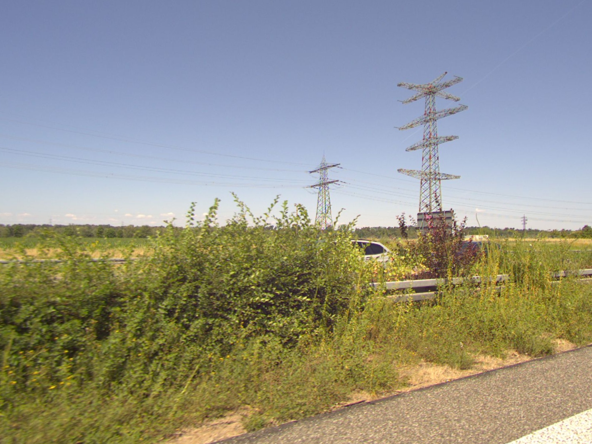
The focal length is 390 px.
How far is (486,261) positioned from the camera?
744cm

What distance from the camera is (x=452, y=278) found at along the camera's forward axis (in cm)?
595

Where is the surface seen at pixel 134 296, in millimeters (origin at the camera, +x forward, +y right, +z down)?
(3874, -1582, 699)

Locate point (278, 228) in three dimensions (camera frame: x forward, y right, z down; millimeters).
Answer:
(4243, -187, 66)

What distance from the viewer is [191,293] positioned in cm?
402

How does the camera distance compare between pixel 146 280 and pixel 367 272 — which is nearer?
pixel 146 280

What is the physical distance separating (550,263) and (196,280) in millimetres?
7224

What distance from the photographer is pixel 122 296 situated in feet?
12.6

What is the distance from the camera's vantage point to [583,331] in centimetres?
534

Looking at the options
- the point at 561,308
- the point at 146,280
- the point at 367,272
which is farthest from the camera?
the point at 561,308

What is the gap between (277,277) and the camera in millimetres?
4403

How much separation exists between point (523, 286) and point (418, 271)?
1.88 meters

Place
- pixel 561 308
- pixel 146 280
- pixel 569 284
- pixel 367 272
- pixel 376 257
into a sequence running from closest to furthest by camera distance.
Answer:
pixel 146 280 < pixel 367 272 < pixel 376 257 < pixel 561 308 < pixel 569 284

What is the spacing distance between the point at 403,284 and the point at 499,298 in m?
1.75

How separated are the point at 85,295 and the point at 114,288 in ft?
0.79

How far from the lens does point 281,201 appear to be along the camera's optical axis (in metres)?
4.67

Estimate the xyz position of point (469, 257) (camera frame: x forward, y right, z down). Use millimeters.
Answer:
(6378, 2873, 566)

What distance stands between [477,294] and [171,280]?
441 cm

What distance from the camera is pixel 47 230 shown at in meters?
4.34

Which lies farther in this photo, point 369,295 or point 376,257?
point 376,257

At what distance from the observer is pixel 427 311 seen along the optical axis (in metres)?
5.30

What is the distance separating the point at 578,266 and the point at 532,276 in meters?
2.15

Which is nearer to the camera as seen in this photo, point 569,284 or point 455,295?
point 455,295
